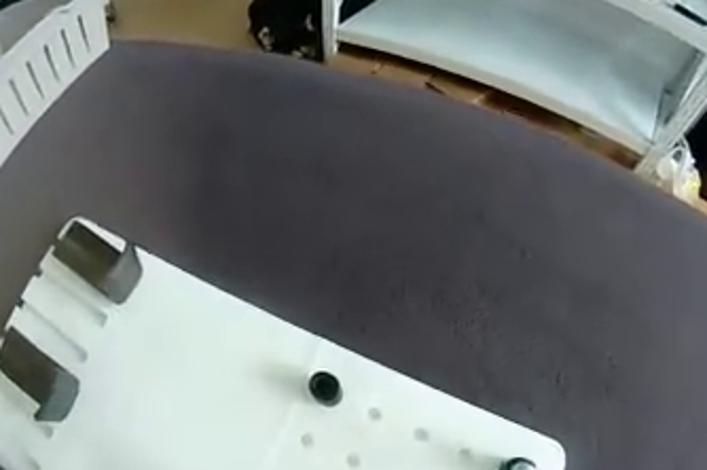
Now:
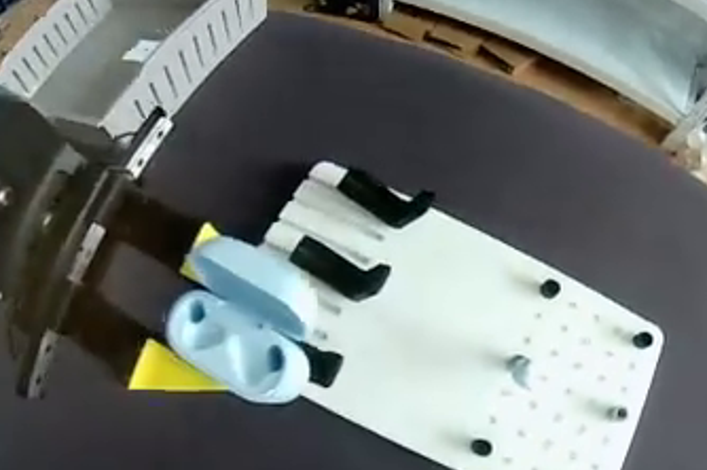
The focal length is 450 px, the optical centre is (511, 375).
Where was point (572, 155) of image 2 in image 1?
[415, 154]
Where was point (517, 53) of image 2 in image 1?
[468, 89]
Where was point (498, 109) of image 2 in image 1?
[313, 105]
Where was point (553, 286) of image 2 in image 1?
[330, 385]
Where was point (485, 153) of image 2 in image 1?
[274, 169]
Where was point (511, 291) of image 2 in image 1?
[261, 397]
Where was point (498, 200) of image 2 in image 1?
[274, 238]
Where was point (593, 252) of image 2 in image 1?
[431, 311]
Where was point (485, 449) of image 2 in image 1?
out of view
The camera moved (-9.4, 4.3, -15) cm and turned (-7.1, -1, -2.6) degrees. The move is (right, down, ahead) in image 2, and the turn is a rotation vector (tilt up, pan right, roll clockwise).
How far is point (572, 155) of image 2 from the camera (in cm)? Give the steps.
Same point in image 1: (415, 154)
Lens distortion: too large to triangulate
Estimated depth ≈ 35.2 cm
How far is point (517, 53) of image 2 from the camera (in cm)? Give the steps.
Same point in image 1: (468, 89)
Lens distortion: too large to triangulate
Estimated depth ≈ 122.2 cm
